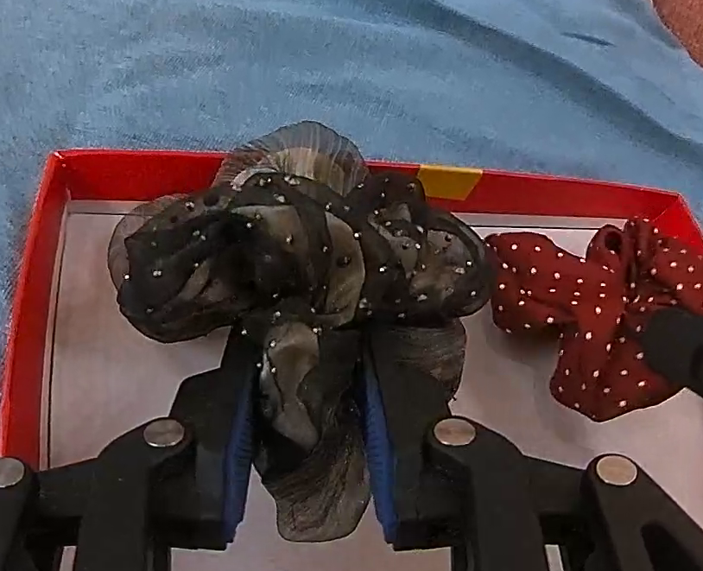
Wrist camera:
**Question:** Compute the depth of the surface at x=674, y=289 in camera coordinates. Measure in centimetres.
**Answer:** 15.5cm

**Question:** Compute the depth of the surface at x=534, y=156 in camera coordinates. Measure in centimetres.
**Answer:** 24.0cm

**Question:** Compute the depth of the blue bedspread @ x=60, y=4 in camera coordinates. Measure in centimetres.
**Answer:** 19.6cm

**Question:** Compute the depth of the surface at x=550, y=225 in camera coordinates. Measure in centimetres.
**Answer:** 20.6cm

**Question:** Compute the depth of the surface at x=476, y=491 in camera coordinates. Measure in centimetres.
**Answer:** 7.1cm

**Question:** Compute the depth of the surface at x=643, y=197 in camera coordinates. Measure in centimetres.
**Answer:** 21.3cm

